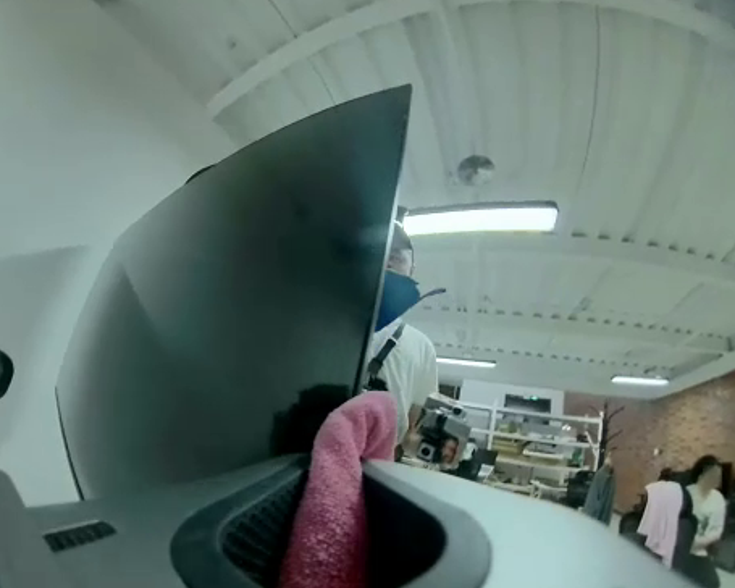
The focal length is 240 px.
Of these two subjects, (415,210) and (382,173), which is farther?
(415,210)

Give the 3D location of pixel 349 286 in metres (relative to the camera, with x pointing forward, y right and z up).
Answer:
(0.145, -0.010, 0.004)

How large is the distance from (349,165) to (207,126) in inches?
68.26

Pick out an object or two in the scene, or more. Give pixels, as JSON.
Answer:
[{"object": "cloth", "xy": [320, 574]}]

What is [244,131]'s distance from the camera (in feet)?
5.020

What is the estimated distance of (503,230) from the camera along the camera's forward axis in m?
1.447

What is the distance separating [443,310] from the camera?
3.388m

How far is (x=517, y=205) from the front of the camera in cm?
128.6

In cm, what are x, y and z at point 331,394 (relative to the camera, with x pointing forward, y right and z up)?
(12.3, -1.9, -5.4)

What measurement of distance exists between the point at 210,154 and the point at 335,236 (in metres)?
1.705

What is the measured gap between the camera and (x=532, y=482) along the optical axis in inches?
109.74

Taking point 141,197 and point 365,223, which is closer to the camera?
point 365,223

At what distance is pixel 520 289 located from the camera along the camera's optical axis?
2575mm

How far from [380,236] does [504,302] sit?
3.203 metres

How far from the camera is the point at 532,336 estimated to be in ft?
11.081

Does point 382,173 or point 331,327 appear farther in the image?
point 382,173

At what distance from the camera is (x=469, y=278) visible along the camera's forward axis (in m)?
2.643

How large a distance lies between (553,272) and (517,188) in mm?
1089
